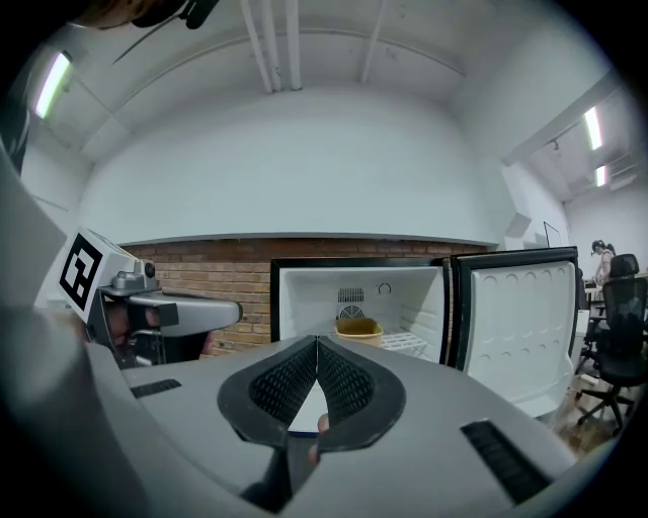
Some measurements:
How far away from the viewer does the surface at (275, 127) sit?
a. 45.7 cm
b. 86.0 cm
b. 86.0 cm
Depth to the surface at (407, 145), please.
a. 46.6 cm
b. 23.8 cm
c. 91.4 cm
c. 91.4 cm
Tell me whether the surface at (329, 341) is closer to the camera than the surface at (328, 204).
a. No
b. Yes
b. Yes
